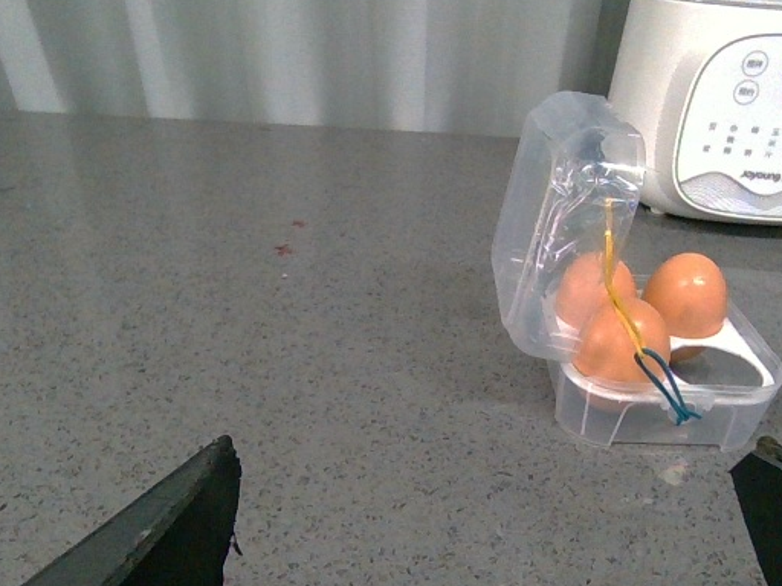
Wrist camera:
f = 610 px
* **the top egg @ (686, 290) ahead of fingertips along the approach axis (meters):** 0.19
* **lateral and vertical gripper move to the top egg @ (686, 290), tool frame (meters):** right: 0.11, down: 0.06
